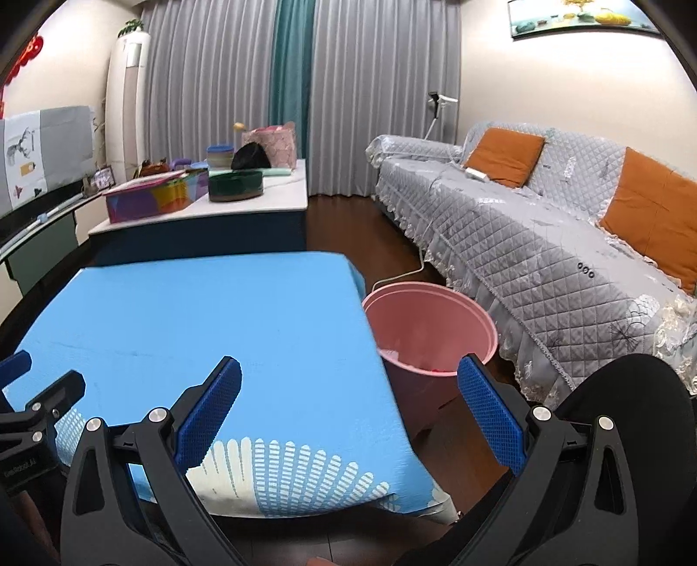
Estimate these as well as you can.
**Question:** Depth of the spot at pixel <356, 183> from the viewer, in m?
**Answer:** I'd estimate 2.35 metres.

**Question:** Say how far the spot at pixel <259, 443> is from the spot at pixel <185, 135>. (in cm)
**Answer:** Around 256 centimetres, point to point.

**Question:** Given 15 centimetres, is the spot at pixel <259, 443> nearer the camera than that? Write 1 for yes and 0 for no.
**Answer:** 0

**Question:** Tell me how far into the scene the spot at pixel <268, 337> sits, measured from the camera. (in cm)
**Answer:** It's about 35 centimetres away.

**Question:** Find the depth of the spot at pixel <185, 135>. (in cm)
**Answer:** Looks like 179 centimetres.

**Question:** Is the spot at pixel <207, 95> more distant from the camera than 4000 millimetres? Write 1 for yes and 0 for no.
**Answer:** 0

